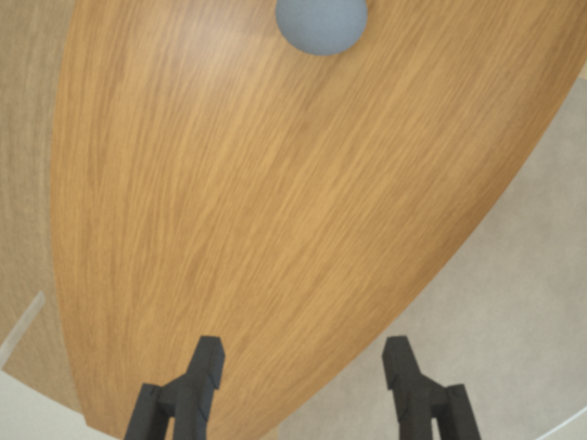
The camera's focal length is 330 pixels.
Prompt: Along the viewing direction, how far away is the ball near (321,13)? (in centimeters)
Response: That's 19.0 centimeters.

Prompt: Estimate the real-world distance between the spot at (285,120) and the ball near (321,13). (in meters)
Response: Looks like 0.123 meters.

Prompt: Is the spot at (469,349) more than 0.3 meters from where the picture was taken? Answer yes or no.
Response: yes

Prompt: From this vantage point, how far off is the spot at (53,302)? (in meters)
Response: Looks like 1.812 meters.

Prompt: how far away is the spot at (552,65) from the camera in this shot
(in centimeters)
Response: It's 24.3 centimeters away.

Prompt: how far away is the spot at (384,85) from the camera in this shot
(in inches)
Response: Estimated at 11.0 inches.

